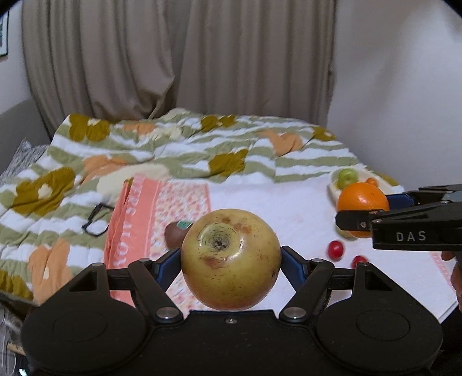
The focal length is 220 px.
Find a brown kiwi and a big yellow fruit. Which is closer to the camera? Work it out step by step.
Brown kiwi: at (175, 232), depth ≈ 31.8 cm
Big yellow fruit: at (230, 250), depth ≈ 11.8 cm
Depths: 11.8 < 31.8
Closer: big yellow fruit
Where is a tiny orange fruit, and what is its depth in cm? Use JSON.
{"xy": [358, 196], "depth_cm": 17.9}
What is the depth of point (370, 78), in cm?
89.9
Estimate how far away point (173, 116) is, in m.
1.23
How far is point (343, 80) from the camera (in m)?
1.14
